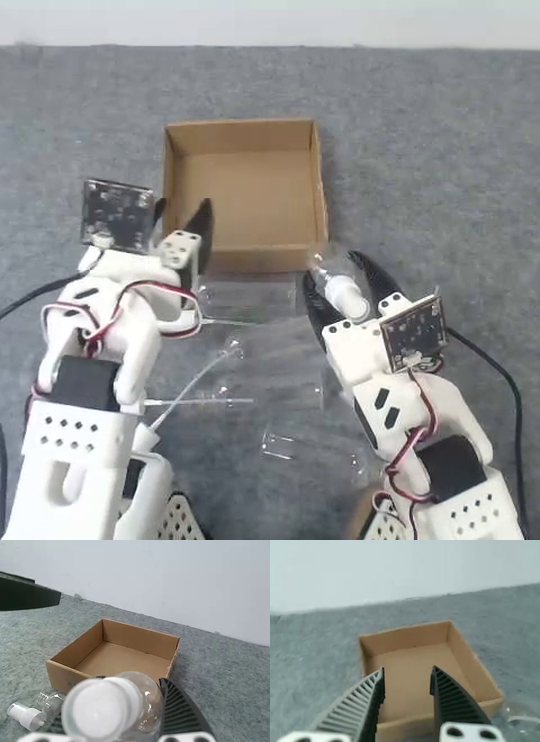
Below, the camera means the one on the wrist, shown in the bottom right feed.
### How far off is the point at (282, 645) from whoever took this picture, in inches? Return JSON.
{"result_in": 17.1}

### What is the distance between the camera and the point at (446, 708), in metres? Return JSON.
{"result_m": 0.089}

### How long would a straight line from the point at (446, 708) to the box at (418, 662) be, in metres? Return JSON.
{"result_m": 0.264}

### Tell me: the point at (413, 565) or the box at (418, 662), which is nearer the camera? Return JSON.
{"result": "box at (418, 662)"}

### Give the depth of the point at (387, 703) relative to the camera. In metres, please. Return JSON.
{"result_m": 0.302}

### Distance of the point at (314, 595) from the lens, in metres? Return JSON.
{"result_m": 0.496}

